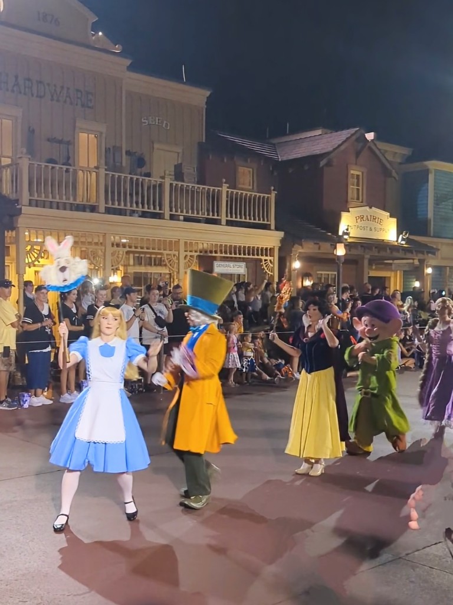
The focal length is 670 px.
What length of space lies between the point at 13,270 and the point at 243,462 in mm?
9206

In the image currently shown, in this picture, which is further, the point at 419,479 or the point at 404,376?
the point at 404,376

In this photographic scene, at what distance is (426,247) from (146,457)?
19.9m

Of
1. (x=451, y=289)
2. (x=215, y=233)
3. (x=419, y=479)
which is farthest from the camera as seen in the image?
(x=451, y=289)

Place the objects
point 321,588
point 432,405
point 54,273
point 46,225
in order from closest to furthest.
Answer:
point 321,588, point 54,273, point 432,405, point 46,225

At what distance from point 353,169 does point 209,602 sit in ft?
67.1

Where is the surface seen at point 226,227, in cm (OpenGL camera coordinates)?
(1, 189, -1692)

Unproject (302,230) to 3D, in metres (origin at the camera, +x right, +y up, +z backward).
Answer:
(2.30, 2.17, -20.05)

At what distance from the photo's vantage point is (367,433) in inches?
288

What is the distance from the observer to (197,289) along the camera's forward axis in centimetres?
565

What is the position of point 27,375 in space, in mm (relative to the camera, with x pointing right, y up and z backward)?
(-2957, -1082, -9898)

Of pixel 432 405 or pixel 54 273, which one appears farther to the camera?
pixel 432 405

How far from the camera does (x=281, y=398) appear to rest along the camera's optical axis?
1106 cm

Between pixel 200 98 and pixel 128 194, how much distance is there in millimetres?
5266

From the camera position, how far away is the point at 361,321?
294 inches

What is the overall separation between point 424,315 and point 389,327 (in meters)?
10.4

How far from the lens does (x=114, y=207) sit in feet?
48.6

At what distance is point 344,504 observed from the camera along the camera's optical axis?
5.70 m

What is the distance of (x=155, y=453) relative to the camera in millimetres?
7363

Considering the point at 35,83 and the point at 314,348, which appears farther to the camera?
the point at 35,83

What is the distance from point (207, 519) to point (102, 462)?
3.28 ft

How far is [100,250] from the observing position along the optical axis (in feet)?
47.7

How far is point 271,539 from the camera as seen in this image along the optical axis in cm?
488
